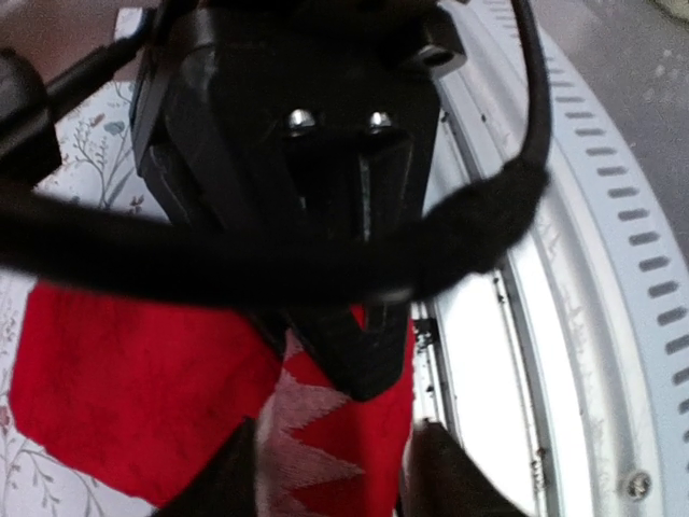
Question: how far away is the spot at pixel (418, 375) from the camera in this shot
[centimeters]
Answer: 10.9

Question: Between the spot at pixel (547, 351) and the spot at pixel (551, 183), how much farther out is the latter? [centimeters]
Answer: 2.5

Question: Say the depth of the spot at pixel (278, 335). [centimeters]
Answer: 8.9

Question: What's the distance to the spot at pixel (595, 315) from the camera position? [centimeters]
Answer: 10.3

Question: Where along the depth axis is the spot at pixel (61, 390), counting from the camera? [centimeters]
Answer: 10.8

